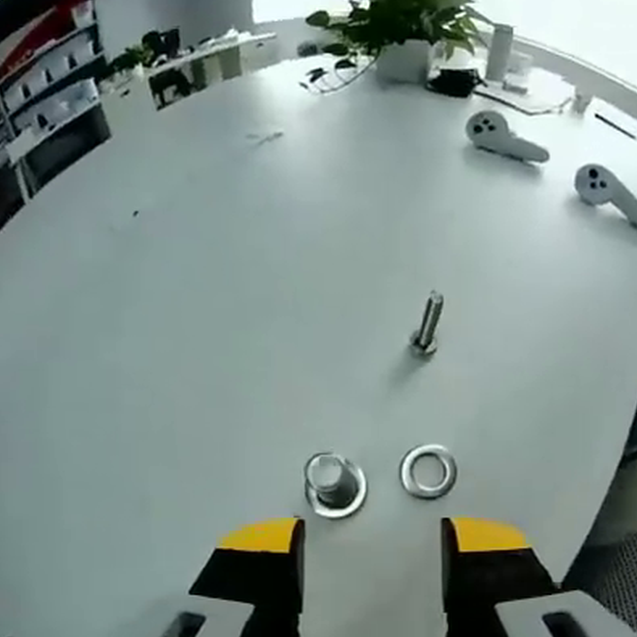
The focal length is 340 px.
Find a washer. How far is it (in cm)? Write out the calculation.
Location: (429, 492)
Endpoints: (428, 445), (428, 499)
Apparent size = 499 − 445 = 54 px
Physical size ≈ 3.4 cm
Depth = focal length × physical size / apparent size = 340 × 3.4 / 54 = 21.4 cm
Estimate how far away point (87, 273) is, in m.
0.300
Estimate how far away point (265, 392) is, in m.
0.234
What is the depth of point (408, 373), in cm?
24.2
